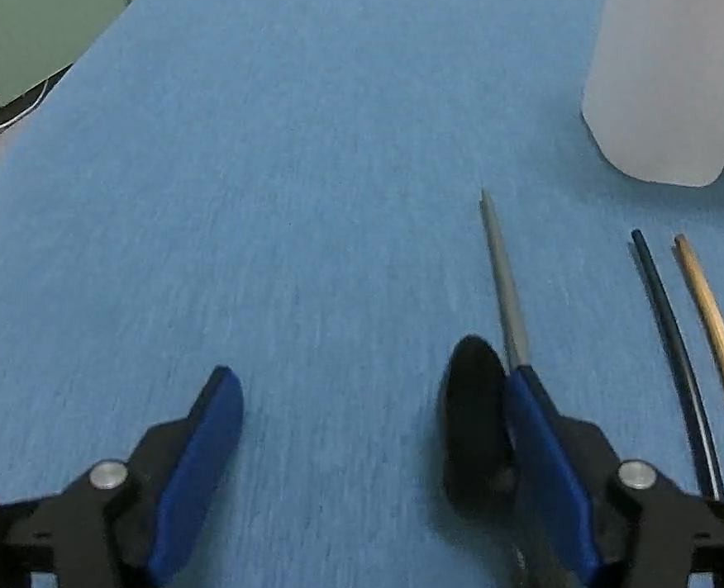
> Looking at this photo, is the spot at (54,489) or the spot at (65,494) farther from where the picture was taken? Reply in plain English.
I'd go with the spot at (54,489).
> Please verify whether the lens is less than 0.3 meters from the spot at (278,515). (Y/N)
Y
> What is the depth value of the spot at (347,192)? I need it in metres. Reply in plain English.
Around 0.180 meters.
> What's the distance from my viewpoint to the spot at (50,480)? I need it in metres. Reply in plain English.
Somewhere near 0.114 meters.
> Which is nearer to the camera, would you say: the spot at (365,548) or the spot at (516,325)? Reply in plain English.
The spot at (365,548), by the look of it.
